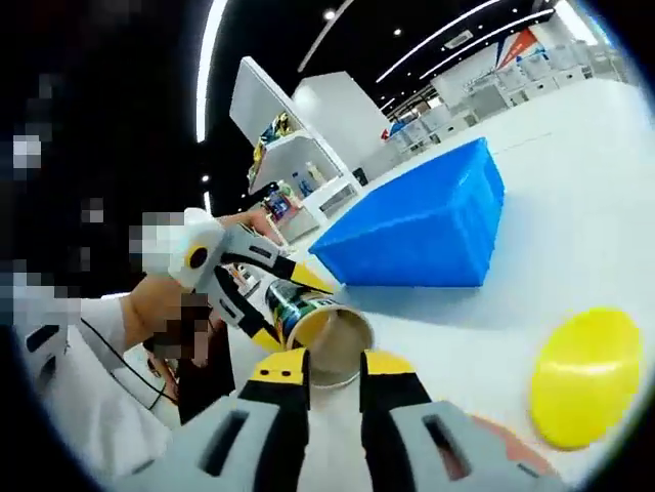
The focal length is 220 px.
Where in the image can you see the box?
(420,226)

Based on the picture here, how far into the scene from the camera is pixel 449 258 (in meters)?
0.140

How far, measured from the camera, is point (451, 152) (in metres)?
0.226

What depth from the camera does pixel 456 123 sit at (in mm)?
1745

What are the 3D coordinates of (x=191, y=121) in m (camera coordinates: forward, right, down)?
(2.001, -1.942, -1.663)

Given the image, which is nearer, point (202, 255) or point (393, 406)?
point (393, 406)

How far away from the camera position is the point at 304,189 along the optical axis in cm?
145.5

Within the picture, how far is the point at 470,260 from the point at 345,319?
0.113m

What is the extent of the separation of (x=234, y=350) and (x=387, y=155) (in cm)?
214.5

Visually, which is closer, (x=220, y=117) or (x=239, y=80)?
(x=239, y=80)

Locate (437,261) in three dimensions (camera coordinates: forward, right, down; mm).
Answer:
(150, 74, 11)

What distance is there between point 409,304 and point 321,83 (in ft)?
11.284

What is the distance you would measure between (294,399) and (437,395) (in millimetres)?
84

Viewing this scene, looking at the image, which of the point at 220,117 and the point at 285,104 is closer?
the point at 285,104

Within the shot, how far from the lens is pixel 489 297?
122 millimetres

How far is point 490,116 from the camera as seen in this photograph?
141.3 centimetres

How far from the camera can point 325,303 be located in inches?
6.07

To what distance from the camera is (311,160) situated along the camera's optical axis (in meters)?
1.275
